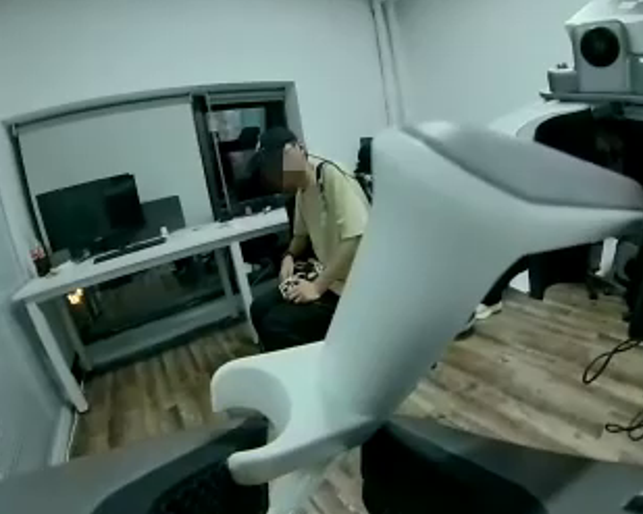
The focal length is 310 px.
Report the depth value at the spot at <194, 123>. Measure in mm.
Roughly 2218 mm from the viewpoint.
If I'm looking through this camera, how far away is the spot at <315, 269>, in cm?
It's roughly 131.7 cm from the lens.
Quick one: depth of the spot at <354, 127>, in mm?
2855 mm or so.
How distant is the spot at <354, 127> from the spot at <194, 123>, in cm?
~144.9 cm
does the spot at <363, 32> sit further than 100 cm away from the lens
Yes.
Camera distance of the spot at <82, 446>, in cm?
About 117.4 cm from the camera.
